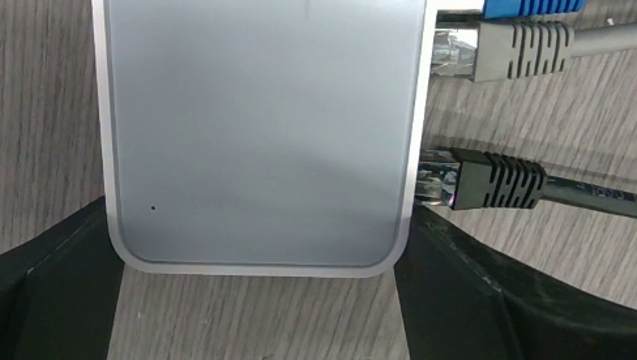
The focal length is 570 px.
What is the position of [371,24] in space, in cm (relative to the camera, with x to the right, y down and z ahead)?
(1.0, -3.1, 11.2)

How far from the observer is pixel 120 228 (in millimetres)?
126

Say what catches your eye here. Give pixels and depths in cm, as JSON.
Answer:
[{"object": "white switch", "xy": [260, 47], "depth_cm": 11.2}, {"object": "black plug", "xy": [491, 180], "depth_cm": 13.9}, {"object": "grey plug", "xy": [521, 51], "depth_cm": 12.7}]

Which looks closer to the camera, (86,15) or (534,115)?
(86,15)

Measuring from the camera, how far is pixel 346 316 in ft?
0.55

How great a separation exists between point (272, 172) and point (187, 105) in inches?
0.93

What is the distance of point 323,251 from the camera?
0.434 feet

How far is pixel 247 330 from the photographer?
0.548 feet

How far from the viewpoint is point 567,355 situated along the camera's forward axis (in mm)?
67

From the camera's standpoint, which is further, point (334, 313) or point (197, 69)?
point (334, 313)

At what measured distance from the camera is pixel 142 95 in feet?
0.37

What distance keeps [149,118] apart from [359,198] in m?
0.05

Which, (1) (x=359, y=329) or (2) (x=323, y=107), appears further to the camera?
(1) (x=359, y=329)

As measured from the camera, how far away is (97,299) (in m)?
0.12

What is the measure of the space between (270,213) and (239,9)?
0.149 ft

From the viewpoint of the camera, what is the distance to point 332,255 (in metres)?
0.13

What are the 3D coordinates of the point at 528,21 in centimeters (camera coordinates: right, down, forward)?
(4.6, -3.5, 12.7)

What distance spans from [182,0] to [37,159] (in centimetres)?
6.4
